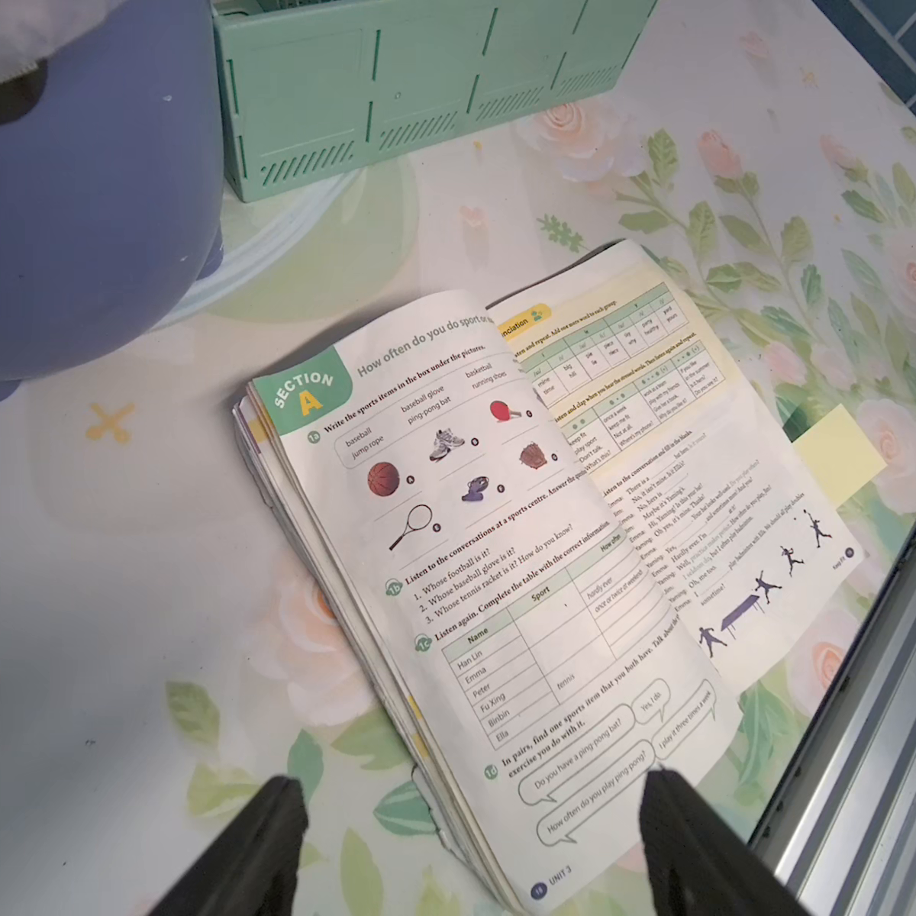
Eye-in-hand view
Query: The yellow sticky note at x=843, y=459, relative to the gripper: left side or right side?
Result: Right
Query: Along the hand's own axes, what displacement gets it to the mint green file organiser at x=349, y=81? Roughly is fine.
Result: Left: 3 inches / up: 5 inches / forward: 10 inches
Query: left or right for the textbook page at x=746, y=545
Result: Right
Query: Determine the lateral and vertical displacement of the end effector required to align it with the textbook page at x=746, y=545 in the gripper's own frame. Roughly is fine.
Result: Right: 6 inches / down: 4 inches
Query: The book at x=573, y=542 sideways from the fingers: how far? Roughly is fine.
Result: Right: 2 inches
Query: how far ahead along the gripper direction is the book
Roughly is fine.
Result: Roughly 6 inches
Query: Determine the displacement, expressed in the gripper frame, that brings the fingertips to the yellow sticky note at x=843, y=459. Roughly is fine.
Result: Right: 10 inches / down: 3 inches / forward: 10 inches
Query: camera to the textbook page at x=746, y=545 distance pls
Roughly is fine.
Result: Roughly 12 inches
